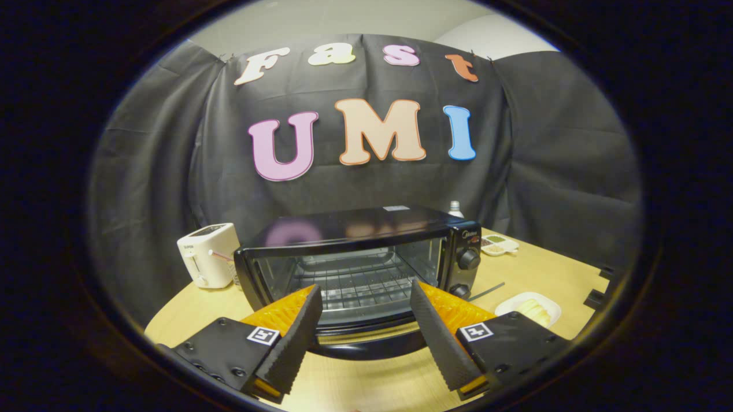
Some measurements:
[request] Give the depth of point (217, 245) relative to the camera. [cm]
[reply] 36.4 cm
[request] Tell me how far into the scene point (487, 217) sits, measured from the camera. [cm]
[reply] 85.3 cm
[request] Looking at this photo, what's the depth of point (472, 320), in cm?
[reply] 7.2 cm
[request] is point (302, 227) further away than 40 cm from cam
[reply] No
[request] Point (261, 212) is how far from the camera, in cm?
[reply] 69.1 cm
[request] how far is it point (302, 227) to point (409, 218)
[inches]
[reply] 6.4 in
